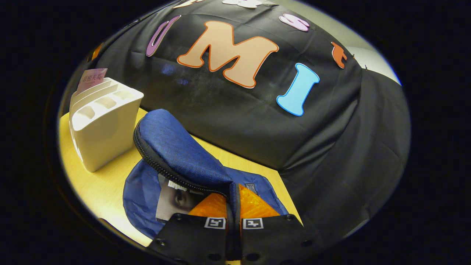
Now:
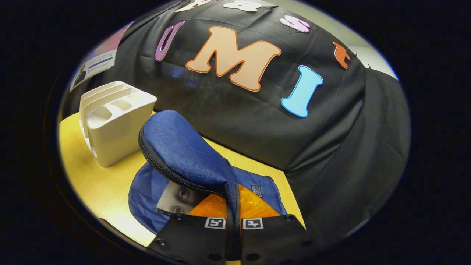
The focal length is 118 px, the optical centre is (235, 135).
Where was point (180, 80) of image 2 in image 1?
[170, 75]
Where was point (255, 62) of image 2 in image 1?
[251, 58]
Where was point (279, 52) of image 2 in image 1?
[276, 48]
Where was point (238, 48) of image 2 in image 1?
[234, 43]
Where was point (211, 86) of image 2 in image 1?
[203, 82]
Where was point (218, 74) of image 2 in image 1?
[211, 69]
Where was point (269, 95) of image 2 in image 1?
[264, 92]
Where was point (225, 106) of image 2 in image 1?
[217, 103]
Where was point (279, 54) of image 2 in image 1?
[276, 50]
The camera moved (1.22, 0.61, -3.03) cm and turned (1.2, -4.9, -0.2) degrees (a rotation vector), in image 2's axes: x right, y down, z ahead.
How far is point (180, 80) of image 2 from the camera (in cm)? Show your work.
In image 1: (170, 75)
Lens distortion: too large to triangulate
Depth: about 48.1 cm
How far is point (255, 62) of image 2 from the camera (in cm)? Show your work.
In image 1: (251, 58)
Lens distortion: too large to triangulate
Depth: about 41.6 cm
